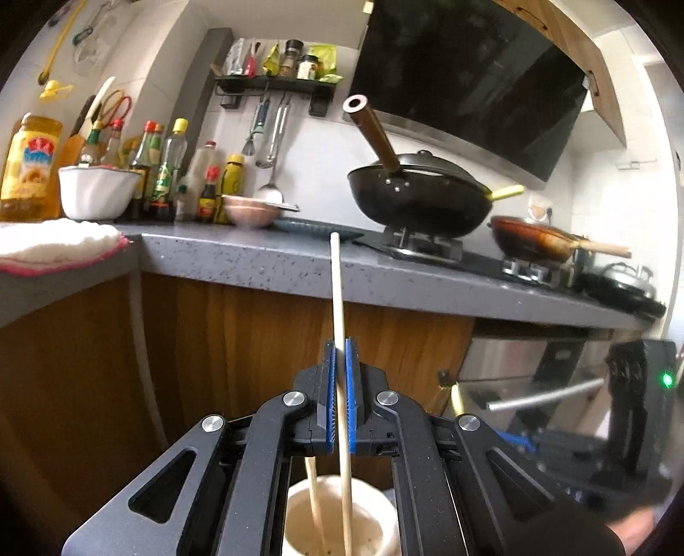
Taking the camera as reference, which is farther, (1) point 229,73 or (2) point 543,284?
(1) point 229,73

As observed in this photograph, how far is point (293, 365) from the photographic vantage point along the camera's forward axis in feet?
1.052

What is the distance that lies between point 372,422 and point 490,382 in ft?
1.344

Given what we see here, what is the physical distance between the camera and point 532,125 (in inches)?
27.25

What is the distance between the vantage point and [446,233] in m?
0.540

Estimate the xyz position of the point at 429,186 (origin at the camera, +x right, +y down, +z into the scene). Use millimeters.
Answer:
(159, -175, 441)

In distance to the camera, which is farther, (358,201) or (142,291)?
(358,201)

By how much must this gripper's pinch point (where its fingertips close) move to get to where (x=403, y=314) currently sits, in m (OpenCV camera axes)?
(0.076, 0.006, 0.192)

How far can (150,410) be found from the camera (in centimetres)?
30.1

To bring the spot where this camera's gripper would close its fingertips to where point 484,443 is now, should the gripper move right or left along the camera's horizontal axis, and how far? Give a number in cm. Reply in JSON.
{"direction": "right", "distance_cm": 3.8}

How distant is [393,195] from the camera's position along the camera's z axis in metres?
0.477

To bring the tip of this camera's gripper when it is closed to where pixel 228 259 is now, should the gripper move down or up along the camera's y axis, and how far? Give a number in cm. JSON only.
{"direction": "up", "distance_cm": 5.8}

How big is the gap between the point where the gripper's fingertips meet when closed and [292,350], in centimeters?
20.1

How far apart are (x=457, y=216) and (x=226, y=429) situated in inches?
21.05

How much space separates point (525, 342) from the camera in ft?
1.209

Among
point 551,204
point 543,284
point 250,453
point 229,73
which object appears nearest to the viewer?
point 250,453

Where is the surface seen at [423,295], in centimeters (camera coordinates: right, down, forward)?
(9.2, 1.5, 29.0)

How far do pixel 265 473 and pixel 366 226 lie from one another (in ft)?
2.848

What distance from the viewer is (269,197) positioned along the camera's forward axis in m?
0.784

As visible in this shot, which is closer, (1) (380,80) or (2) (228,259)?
(2) (228,259)

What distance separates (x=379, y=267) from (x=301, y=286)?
8.4 cm

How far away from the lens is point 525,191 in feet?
2.938

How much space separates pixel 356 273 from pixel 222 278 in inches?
5.58

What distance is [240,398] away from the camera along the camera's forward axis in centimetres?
32.3

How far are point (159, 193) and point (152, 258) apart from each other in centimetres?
33.6

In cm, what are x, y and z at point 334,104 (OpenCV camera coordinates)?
(-2.9, -59.4, 73.6)

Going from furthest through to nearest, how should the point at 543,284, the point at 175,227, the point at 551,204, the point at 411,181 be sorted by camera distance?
the point at 551,204 > the point at 543,284 > the point at 411,181 > the point at 175,227
